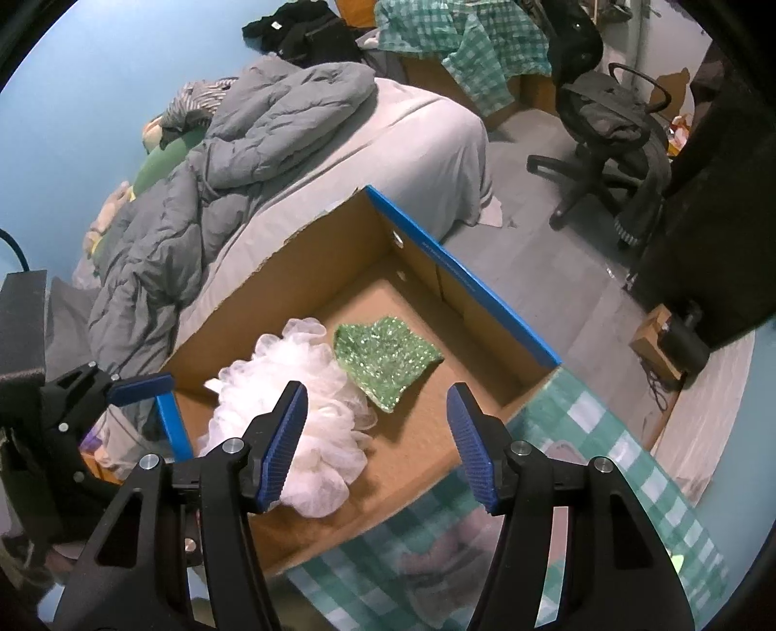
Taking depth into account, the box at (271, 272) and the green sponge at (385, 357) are 13.0 cm apart.
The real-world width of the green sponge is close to 7.3 cm.
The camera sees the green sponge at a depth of 25.9 cm.
